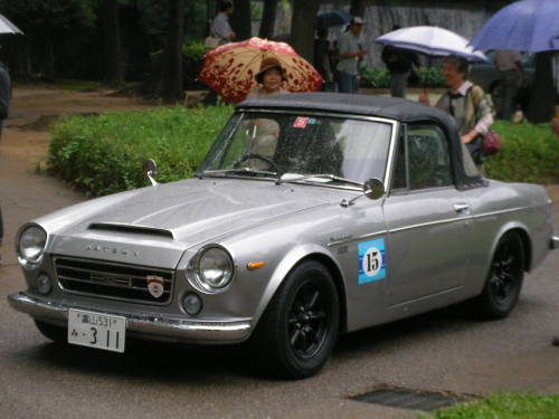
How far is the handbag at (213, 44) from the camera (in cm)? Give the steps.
Edges: (204, 43), (220, 43)
Physical size ≈ 25.1 cm
Size in the image = 220 - 204 = 16 px
Focal length ≈ 1870 px
Depth = focal length × physical size / size in the image = 1870 × 25.1 / 16 = 2933.6 cm
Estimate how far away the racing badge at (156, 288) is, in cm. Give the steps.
Edges: (155, 275), (155, 298)
Physical size ≈ 10.5 cm
Size in the image = 298 - 275 = 23 px
Depth = focal length × physical size / size in the image = 1870 × 10.5 / 23 = 853.7 cm
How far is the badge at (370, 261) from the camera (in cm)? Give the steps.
Edges: (371, 240), (371, 281)
Physical size ≈ 20.7 cm
Size in the image = 281 - 240 = 41 px
Depth = focal length × physical size / size in the image = 1870 × 20.7 / 41 = 944.1 cm
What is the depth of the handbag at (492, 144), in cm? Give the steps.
Edges: (490, 129), (490, 155)
Physical size ≈ 17.8 cm
Size in the image = 155 - 129 = 26 px
Depth = focal length × physical size / size in the image = 1870 × 17.8 / 26 = 1280.2 cm
